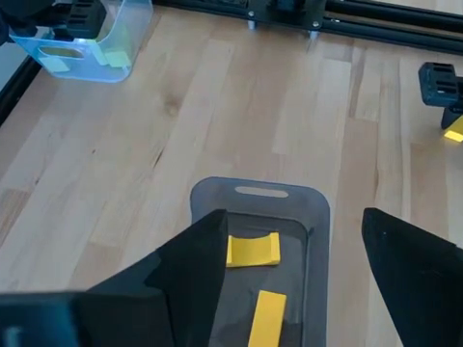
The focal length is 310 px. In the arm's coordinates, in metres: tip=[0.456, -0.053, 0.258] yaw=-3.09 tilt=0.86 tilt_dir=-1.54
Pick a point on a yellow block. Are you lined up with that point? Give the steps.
Yellow block: pixel (265, 332)
Spot straight below the gripper: (275, 304)
Offset right in the image ≈ -0.009 m
Offset up in the image ≈ -0.026 m
Image right, in the arm's axes = (cos(yaw), sin(yaw)) = (cos(-3.09), sin(-3.09)) = (-0.999, -0.052)
Image up, in the arm's axes = (-sin(yaw), cos(yaw)) = (0.052, -0.999)
Move = offset right · image right + offset up · image up = -0.009 · (-0.999, -0.052) + (-0.026) · (0.052, -0.999) = (0.008, 0.026) m
Target = tip + move = (0.456, -0.053) + (0.008, 0.026) = (0.464, -0.027) m
Length of the move = √(0.008² + 0.026²) = 0.027 m
Lined up (within 0.02 m)? 0.027 ≥ 0.02, so no
